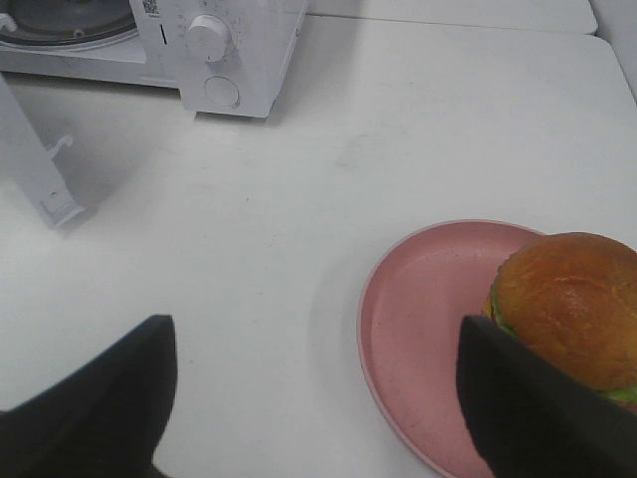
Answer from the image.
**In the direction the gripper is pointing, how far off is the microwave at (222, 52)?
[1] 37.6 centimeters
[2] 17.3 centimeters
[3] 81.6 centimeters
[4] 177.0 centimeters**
1

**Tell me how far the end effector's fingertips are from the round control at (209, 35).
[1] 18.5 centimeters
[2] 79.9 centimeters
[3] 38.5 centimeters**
3

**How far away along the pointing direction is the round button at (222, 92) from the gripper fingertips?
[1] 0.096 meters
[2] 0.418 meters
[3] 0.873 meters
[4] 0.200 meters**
2

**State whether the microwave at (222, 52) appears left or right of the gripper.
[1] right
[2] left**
2

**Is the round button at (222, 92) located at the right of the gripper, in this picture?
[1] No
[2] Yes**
1

